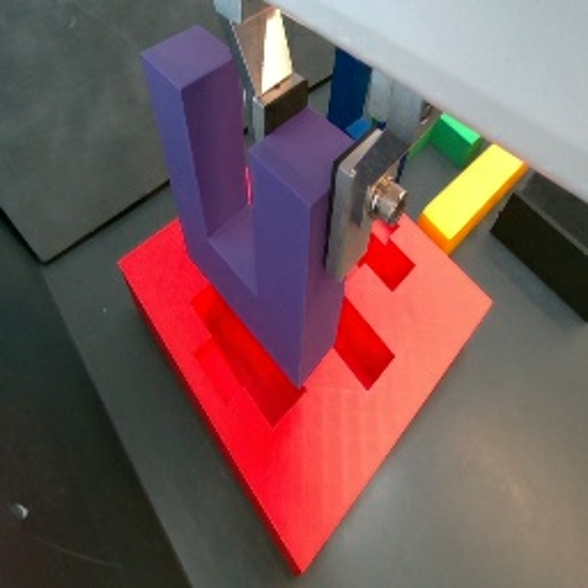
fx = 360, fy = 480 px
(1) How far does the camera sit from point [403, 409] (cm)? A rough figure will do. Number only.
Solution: 26
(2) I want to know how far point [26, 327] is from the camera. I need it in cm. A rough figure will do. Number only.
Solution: 27
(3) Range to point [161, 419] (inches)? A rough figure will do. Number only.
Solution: 12
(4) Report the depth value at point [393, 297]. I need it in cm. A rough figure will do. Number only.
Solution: 31
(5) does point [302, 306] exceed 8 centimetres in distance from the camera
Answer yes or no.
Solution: Yes.
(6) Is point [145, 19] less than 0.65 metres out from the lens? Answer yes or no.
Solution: Yes.
